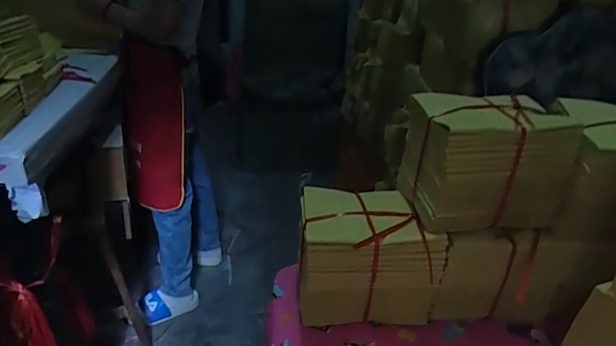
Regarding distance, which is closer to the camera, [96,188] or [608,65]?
[608,65]

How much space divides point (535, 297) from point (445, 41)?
864 mm

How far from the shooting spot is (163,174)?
4.695 ft

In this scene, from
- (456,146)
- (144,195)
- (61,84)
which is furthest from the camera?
(144,195)

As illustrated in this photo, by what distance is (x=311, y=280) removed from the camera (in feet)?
1.807

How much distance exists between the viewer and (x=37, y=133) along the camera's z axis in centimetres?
99.9

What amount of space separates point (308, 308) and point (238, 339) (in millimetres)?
1043

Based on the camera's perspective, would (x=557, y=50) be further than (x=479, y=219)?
Yes

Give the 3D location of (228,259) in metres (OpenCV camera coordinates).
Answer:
(-0.305, 0.335, 1.861)

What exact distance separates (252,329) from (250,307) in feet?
0.298

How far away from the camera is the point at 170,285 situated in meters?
1.542

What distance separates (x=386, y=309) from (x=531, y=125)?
0.894ft

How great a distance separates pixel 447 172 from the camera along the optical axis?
20.11 inches

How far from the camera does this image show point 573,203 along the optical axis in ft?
1.816

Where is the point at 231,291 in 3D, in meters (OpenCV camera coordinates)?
(-0.275, 0.422, 1.724)

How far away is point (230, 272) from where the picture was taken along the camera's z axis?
1831 millimetres

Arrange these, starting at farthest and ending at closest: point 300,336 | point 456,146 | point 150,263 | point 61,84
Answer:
point 150,263, point 61,84, point 300,336, point 456,146

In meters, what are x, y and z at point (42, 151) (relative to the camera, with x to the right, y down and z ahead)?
(-0.543, -0.044, 0.986)

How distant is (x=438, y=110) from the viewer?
54.5 centimetres

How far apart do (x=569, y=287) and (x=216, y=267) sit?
1424 millimetres

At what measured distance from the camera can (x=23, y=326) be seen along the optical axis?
968mm

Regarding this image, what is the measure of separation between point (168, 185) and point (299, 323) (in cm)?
94.4
